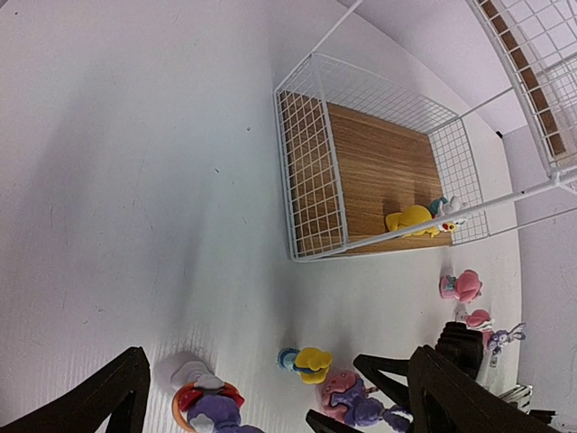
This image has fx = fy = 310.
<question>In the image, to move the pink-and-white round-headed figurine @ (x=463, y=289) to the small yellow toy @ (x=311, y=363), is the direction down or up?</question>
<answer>Down.</answer>
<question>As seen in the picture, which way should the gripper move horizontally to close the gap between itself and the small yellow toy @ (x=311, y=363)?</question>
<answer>Right.</answer>
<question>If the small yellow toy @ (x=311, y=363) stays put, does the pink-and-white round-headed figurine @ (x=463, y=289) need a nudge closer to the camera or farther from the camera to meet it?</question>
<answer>Closer.</answer>
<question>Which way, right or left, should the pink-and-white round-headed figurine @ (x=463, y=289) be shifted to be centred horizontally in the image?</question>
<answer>Left.</answer>
